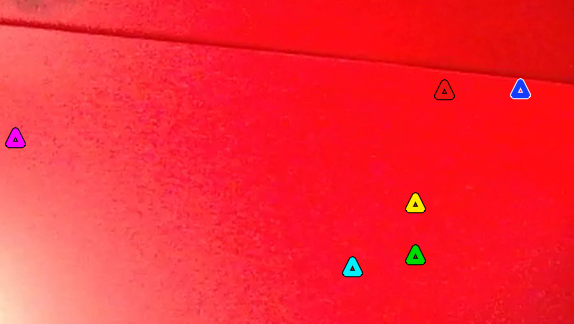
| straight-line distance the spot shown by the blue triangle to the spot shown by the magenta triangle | 8 cm |
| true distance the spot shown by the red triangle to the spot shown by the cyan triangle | 3 cm |
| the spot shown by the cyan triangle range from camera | 11 cm |
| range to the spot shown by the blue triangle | 12 cm |
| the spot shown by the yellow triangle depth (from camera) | 11 cm |
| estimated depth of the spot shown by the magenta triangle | 12 cm |
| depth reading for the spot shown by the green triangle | 11 cm |
